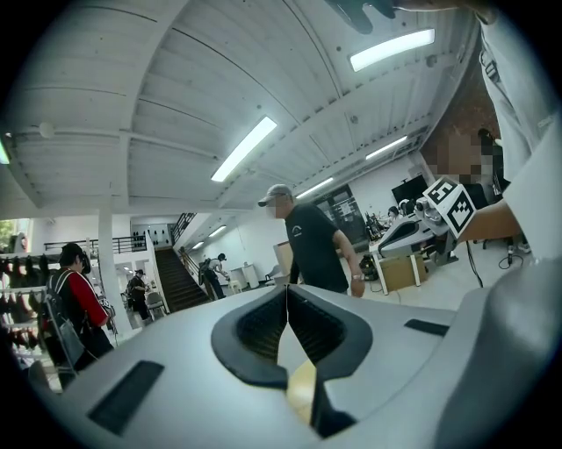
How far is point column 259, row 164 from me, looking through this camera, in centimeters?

Approximately 231 cm

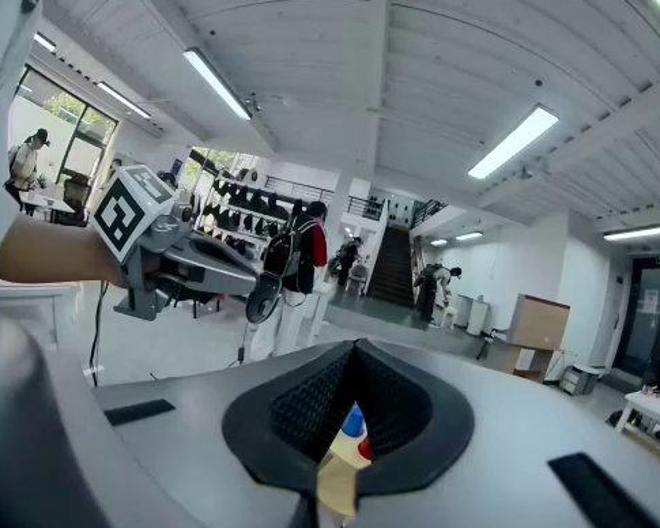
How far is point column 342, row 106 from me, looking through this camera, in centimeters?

Approximately 200 cm

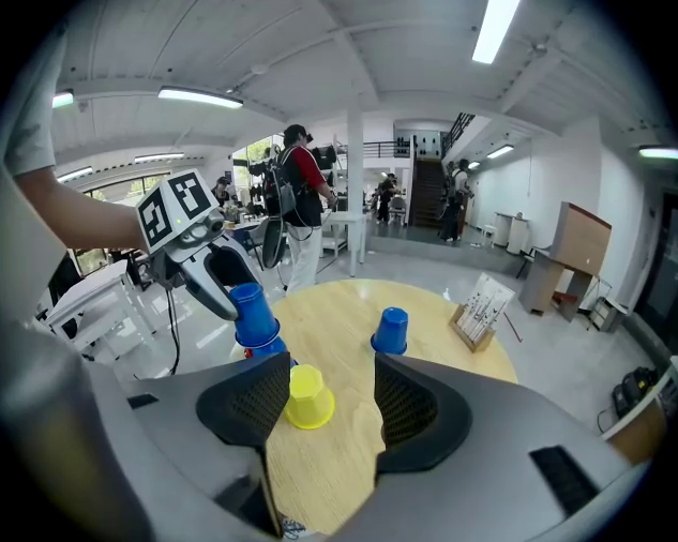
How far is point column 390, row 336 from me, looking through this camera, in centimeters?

Approximately 27 cm

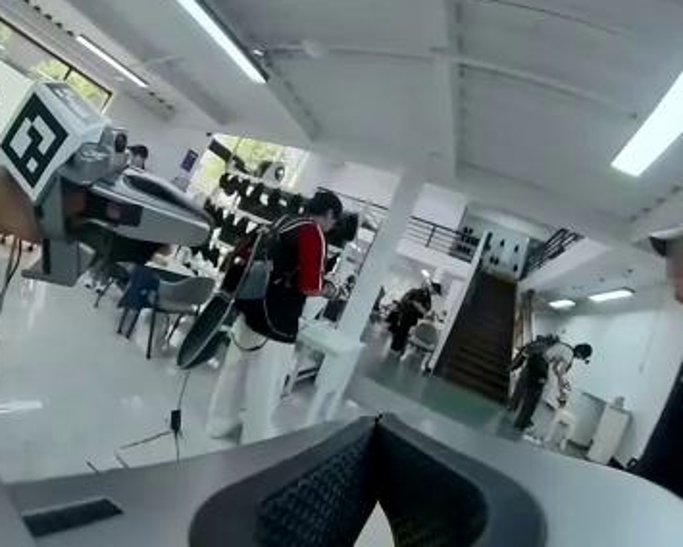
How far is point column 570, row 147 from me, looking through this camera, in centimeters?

Approximately 175 cm

